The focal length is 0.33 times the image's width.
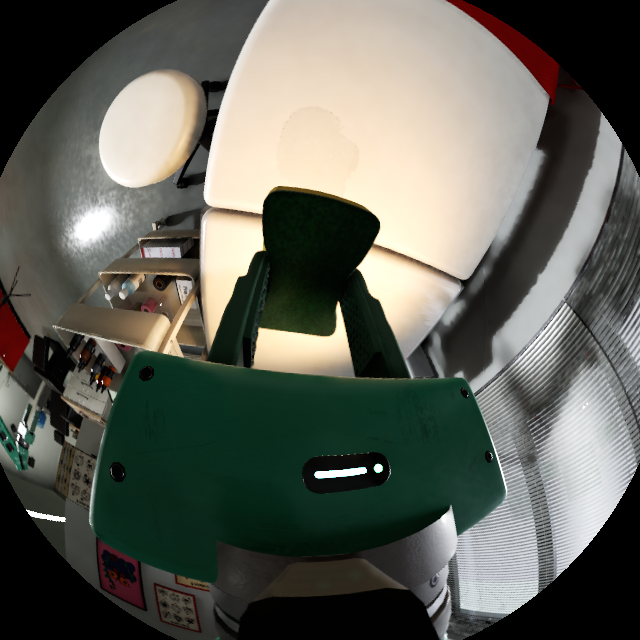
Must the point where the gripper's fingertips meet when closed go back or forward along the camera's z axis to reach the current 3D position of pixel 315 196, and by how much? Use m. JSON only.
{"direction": "back", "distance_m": 0.049}

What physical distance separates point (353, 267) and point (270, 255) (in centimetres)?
4.7

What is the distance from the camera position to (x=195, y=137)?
0.964 ft

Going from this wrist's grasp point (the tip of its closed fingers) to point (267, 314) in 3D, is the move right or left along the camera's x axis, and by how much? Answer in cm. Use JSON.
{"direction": "left", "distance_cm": 2.6}

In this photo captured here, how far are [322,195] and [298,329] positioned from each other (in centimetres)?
9.3

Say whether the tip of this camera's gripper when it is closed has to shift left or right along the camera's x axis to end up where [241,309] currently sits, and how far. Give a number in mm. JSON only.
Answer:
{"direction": "left", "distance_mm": 21}

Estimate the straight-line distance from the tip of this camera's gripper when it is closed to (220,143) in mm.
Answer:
283

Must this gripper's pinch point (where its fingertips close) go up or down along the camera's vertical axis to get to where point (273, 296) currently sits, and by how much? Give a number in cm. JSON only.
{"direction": "down", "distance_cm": 2.3}

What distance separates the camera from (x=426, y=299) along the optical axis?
46.7 centimetres

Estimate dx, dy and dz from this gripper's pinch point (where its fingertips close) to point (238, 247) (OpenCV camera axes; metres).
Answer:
(-0.138, -0.094, 0.206)

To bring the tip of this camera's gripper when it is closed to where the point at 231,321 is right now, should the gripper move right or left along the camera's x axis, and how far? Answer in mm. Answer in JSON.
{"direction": "left", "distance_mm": 23}

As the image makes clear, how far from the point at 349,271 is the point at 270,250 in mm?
46

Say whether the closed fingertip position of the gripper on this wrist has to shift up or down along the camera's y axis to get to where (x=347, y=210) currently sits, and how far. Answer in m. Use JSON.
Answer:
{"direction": "up", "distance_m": 0.018}

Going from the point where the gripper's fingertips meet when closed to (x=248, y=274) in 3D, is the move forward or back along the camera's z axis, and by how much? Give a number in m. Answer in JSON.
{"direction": "back", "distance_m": 0.044}

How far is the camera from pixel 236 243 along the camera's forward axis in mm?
342

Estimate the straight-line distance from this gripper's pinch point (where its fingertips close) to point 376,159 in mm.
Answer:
264

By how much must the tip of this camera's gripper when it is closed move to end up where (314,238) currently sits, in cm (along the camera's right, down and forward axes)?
(0.7, -0.6, -3.4)

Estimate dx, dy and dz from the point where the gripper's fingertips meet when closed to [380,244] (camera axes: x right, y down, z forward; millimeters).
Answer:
(125, -107, 235)

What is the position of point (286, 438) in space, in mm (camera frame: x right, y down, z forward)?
(-7, 24, 38)

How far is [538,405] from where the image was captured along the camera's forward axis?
0.533 meters
